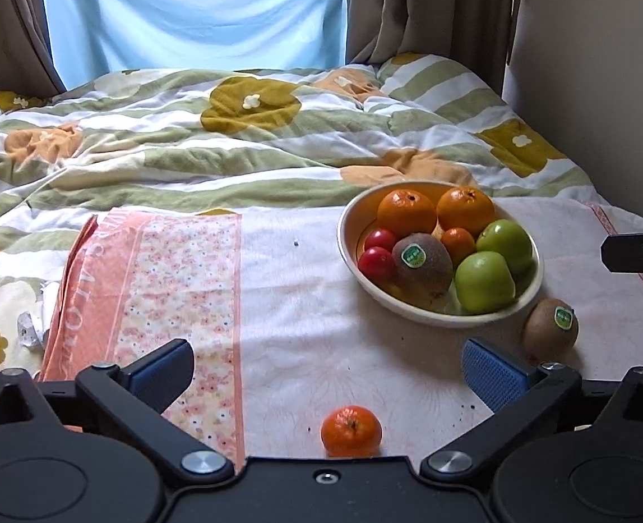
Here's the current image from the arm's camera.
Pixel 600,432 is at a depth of 62 mm.
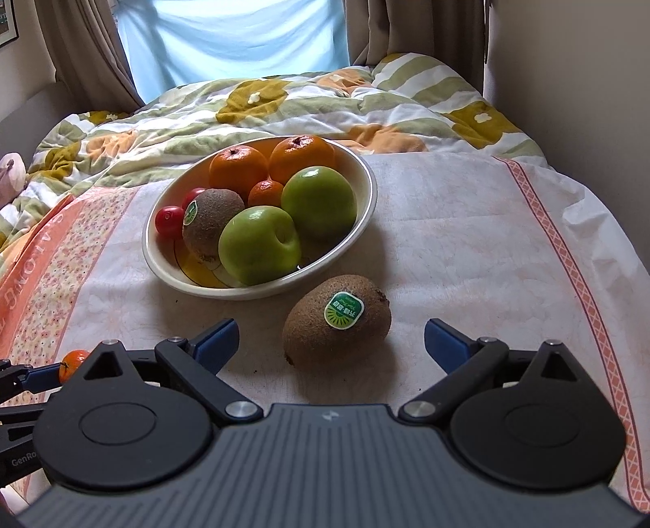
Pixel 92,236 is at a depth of 283 mm.
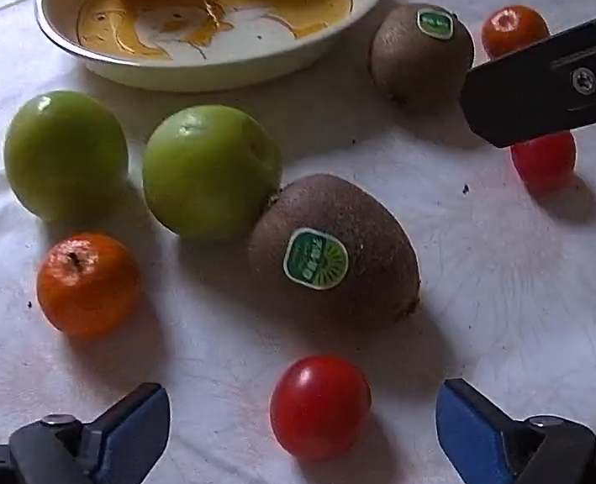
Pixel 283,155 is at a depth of 280 mm.
